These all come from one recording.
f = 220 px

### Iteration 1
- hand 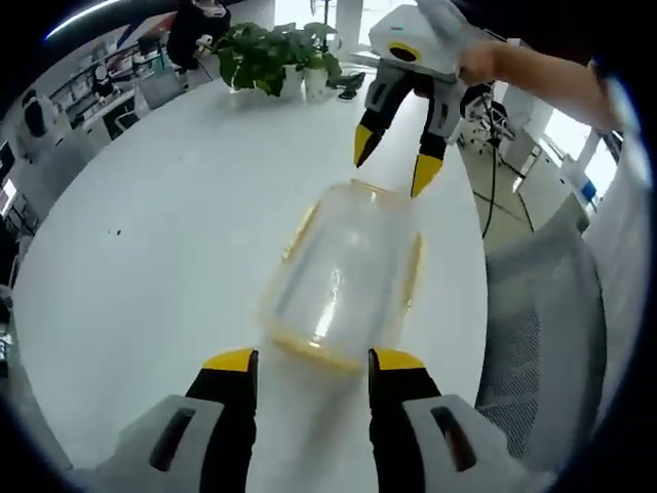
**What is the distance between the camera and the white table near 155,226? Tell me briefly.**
Depth: 269 mm.

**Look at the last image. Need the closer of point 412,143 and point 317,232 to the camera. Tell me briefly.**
The nearer one is point 317,232.

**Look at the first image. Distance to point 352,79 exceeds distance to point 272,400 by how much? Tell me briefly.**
Roughly 466 mm farther from the camera.


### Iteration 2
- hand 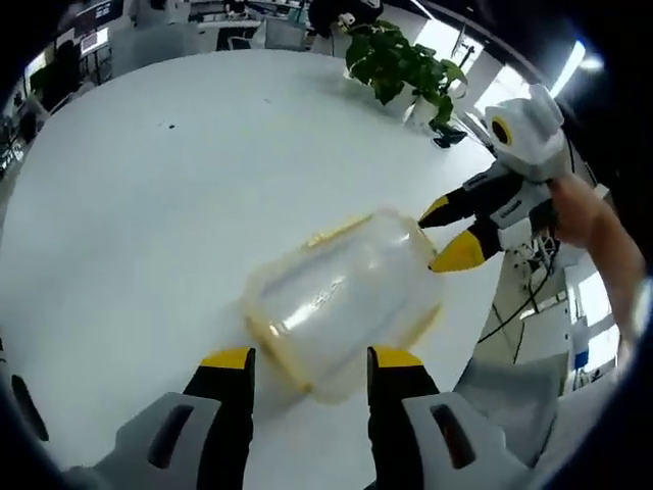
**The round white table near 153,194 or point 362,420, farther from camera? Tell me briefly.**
The round white table near 153,194 is further away.

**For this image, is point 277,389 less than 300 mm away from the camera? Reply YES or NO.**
YES

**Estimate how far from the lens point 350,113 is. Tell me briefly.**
About 436 mm.

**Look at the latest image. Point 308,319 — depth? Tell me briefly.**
202 mm from the camera.

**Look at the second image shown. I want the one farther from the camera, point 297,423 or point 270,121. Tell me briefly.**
It would be point 270,121.

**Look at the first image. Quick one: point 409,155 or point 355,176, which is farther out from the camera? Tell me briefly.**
Point 409,155, I'd say.

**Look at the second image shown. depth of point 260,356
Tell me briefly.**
That's 171 mm.

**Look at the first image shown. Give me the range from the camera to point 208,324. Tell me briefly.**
That's 204 mm.

